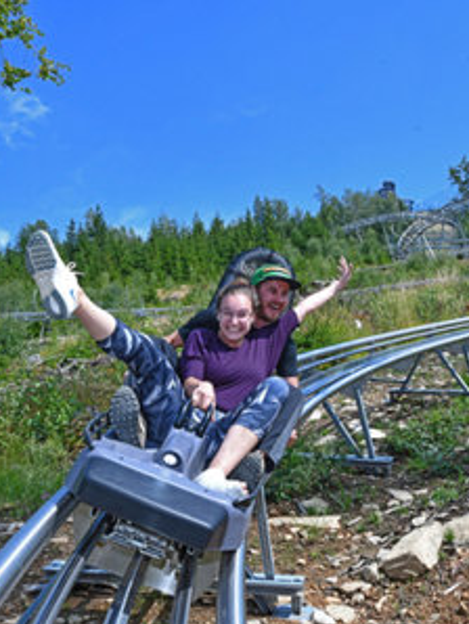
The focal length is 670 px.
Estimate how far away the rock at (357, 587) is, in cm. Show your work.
Edge pixels: (338, 588), (372, 586)
Actual span ≈ 17.4 cm
Span in the image = √((372 − 338)² + (588 − 586)²) = 34 px
Distance from the camera = focal length × actual span / span in the image = 670 × 17.4 / 34 = 342.9 cm
